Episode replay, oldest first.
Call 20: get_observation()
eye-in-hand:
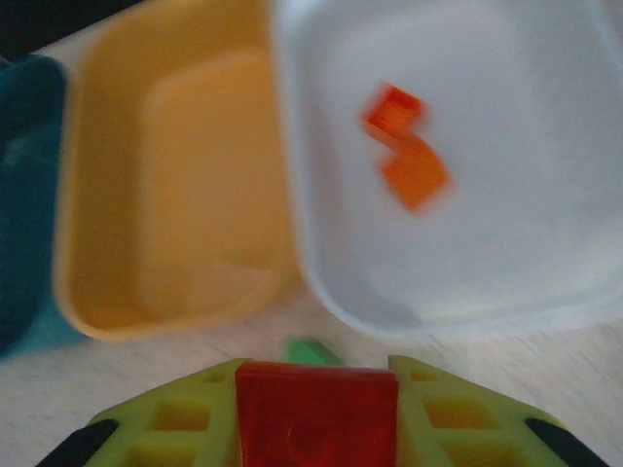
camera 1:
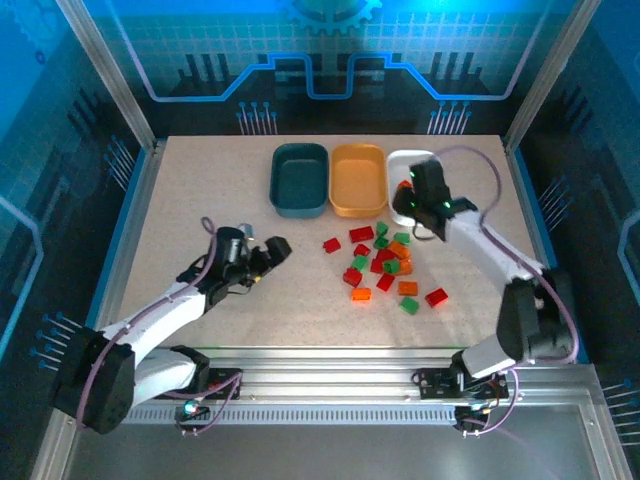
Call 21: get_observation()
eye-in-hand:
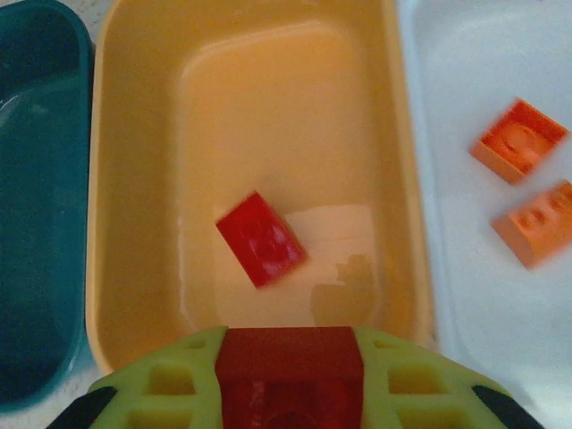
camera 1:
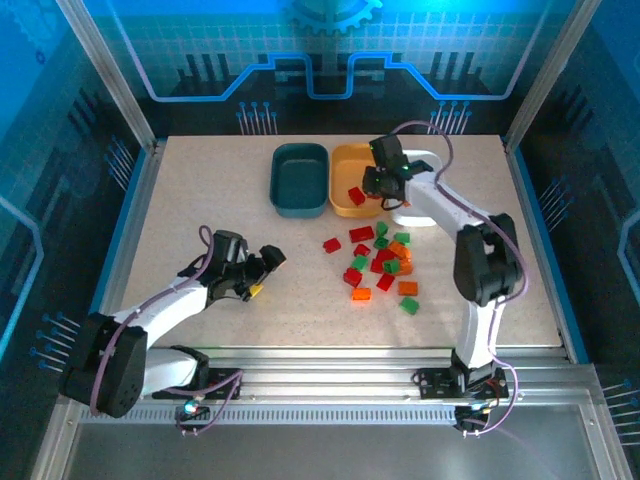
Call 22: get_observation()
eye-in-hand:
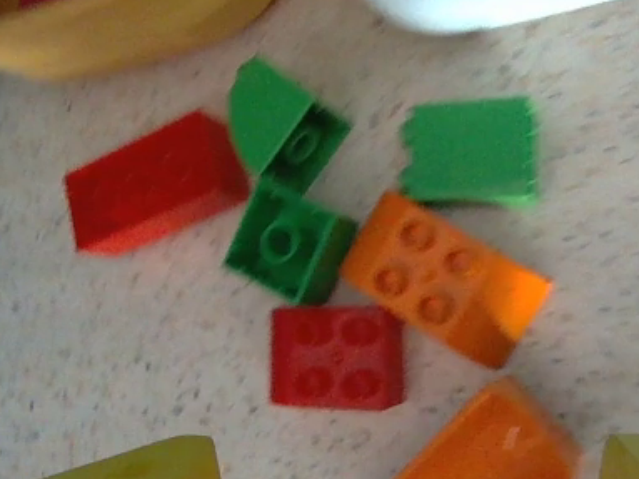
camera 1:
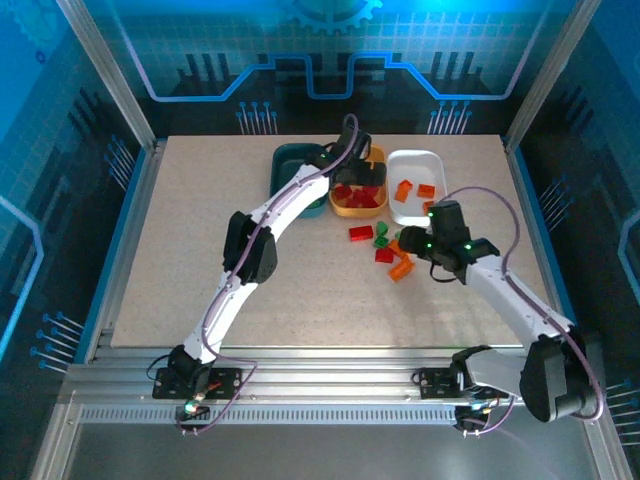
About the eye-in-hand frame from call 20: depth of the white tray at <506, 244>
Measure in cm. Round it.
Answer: Approximately 23 centimetres.
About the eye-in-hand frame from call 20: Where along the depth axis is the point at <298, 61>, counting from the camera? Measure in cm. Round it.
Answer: Approximately 25 centimetres.
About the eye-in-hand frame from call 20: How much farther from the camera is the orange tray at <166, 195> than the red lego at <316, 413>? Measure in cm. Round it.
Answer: Approximately 24 centimetres.
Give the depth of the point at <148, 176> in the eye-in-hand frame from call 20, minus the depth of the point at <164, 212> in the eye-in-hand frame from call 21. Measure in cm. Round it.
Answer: 9 centimetres.
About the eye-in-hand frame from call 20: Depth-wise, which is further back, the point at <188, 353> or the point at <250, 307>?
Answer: The point at <188, 353>.
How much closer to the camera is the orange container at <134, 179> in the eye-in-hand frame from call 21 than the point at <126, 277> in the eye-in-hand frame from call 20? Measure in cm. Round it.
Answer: 8 centimetres.
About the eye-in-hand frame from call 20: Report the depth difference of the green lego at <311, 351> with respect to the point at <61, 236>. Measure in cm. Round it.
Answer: Approximately -3 centimetres.
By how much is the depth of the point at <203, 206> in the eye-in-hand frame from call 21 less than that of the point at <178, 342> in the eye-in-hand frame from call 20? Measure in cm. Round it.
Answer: 4 centimetres.
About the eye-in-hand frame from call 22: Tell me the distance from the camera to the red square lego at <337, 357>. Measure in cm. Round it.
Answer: Approximately 20 centimetres.
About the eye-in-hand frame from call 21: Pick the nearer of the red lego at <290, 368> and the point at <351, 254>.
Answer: The red lego at <290, 368>.
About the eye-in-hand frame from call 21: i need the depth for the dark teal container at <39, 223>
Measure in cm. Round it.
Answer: Approximately 27 centimetres.
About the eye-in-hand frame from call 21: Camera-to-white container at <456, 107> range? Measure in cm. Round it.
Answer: Approximately 21 centimetres.
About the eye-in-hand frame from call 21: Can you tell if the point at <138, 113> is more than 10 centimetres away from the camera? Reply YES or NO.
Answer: YES.
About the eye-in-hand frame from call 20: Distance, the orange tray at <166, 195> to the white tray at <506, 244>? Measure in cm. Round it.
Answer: Approximately 25 centimetres.
